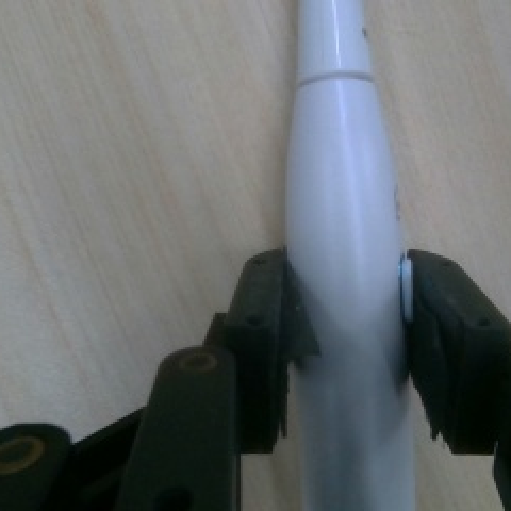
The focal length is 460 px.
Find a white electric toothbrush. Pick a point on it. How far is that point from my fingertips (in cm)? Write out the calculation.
Where the fingertips would meet: pixel (340, 282), depth ≈ 11.2 cm
White electric toothbrush: pixel (343, 235), depth ≈ 8.3 cm
Forward = object depth - fingertip depth = 8.3 - 11.2 = -2.9 cm
Right of the fingertips ≈ -0.2 cm
Down from the fingertips ≈ -1.0 cm
Total distance = √(forward² + right² + down²) = √((-2.9)² + (-0.2)² + (-1.0)²) = 3.1 cm
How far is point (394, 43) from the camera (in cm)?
11.1
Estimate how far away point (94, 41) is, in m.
0.106
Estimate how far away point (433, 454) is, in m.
0.122
